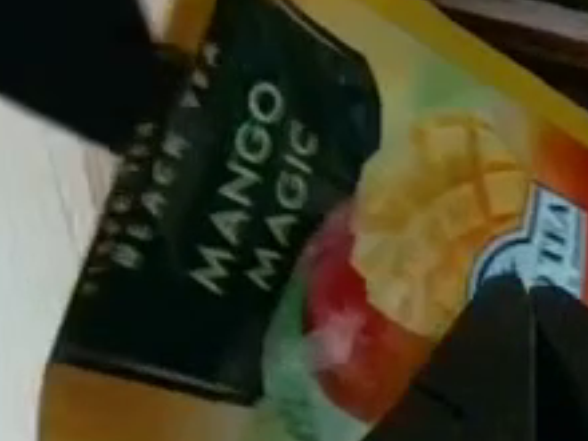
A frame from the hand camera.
camera to point 97,201 distance pls
Give it in m. Digits only.
Answer: 0.179
Tell me the distance between point 380,244 and point 567,62. Give it in m. Digits only.
Answer: 0.038
Distance of point 442,17 from the lens, in m? Digits only.
Answer: 0.109
